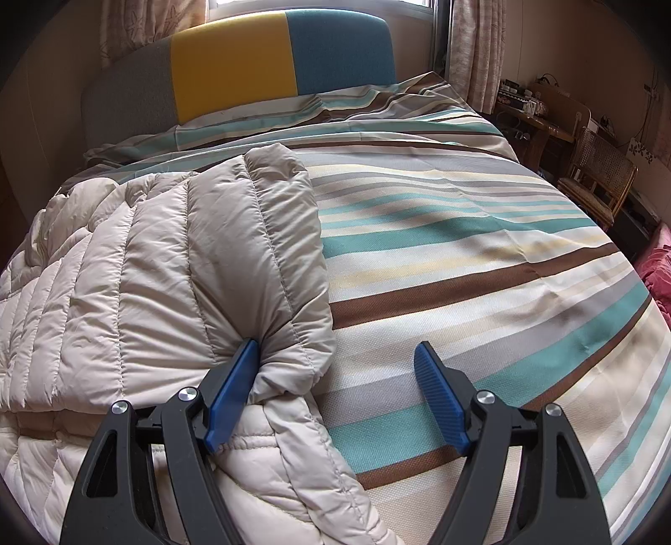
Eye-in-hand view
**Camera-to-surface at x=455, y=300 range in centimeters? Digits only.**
14.0

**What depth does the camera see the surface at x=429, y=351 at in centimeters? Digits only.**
10.3

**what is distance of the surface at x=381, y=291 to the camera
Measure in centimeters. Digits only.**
14.5

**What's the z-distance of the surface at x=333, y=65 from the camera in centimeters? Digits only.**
61.8

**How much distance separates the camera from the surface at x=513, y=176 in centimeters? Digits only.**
25.6

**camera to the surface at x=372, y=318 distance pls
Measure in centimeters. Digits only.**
13.3

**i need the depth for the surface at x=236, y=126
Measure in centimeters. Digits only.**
58.7

